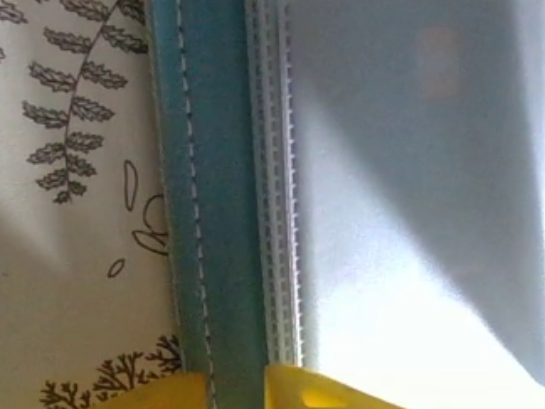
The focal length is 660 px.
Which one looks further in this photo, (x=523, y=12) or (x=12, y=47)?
(x=523, y=12)

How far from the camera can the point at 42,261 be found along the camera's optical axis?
8.7 cm

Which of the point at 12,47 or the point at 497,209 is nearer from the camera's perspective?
the point at 12,47

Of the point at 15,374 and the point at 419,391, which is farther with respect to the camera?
the point at 419,391

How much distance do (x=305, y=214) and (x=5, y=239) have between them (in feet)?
0.14

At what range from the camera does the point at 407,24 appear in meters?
0.10

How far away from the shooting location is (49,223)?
0.283ft

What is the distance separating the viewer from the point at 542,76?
0.11 meters

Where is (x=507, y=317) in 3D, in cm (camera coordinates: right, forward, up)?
(4.0, 11.7, -1.9)

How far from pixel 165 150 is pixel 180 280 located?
0.02 m

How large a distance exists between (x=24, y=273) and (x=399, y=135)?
2.27 inches

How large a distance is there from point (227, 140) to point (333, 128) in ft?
0.05

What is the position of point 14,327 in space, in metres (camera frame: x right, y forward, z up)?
(-0.034, 0.086, -0.016)

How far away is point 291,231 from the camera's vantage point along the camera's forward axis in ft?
0.31

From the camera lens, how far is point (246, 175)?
94 millimetres

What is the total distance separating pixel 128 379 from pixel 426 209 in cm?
5.2

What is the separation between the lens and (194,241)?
0.09 m

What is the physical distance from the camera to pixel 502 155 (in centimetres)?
11.1

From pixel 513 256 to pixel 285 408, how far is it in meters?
0.06

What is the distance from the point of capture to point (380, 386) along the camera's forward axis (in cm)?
10.8

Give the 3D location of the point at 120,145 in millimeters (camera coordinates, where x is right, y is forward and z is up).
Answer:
(-21, 90, 8)
